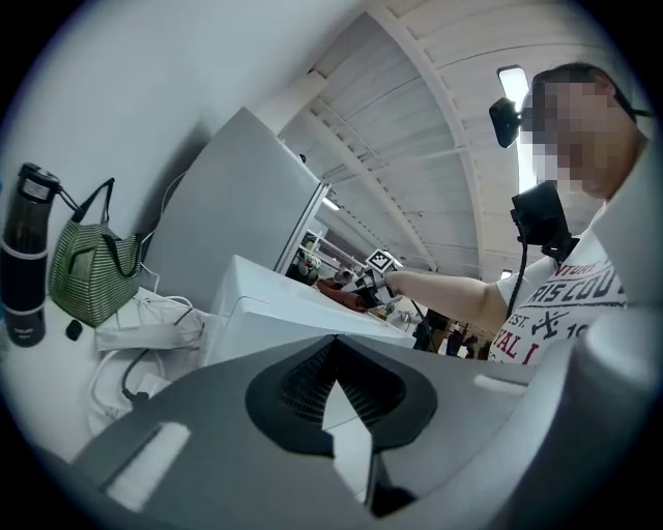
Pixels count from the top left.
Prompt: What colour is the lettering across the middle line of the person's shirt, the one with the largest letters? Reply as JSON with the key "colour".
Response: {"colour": "black"}

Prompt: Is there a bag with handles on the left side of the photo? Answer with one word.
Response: Yes

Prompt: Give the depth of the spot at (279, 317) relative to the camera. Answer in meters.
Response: 0.14 m

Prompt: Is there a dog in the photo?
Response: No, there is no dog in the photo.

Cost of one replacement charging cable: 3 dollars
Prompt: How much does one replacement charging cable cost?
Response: One replacement charging cable costs 3 dollars.

